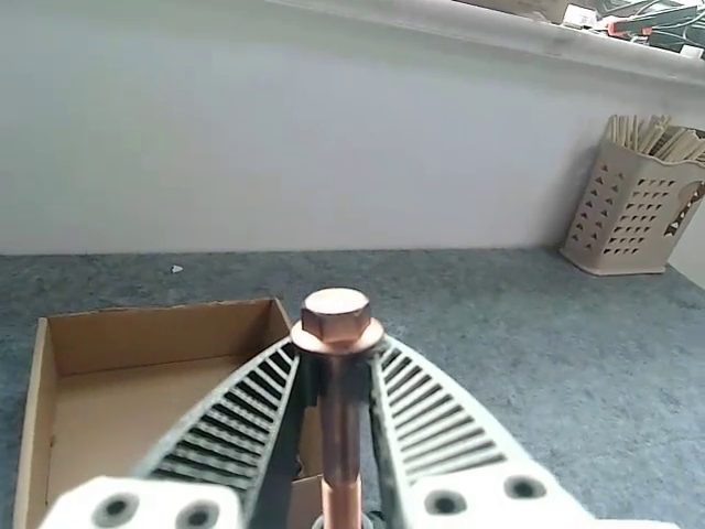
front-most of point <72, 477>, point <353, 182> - Point <72, 477>
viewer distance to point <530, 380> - 16.7 in
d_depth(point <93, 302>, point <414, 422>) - 12.2 in
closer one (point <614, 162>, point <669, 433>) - Point <669, 433>
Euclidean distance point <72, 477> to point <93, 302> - 6.6 in
